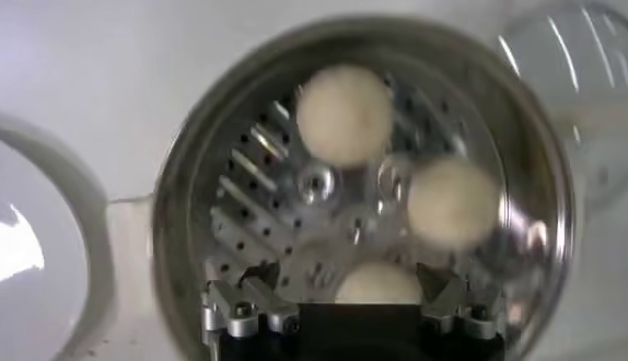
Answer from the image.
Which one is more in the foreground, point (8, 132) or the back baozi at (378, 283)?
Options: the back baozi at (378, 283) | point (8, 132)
the back baozi at (378, 283)

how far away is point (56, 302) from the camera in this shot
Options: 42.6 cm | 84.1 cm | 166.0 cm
42.6 cm

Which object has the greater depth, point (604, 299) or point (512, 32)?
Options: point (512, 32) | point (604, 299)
point (604, 299)

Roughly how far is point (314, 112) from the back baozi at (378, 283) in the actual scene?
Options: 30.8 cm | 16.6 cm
16.6 cm

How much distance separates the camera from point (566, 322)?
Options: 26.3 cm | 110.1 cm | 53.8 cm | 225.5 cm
53.8 cm

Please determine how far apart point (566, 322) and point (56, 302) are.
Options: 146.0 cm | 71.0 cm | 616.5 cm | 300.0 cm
71.0 cm

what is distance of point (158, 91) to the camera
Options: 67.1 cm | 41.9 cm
41.9 cm

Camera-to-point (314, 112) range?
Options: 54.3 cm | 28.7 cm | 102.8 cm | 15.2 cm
28.7 cm

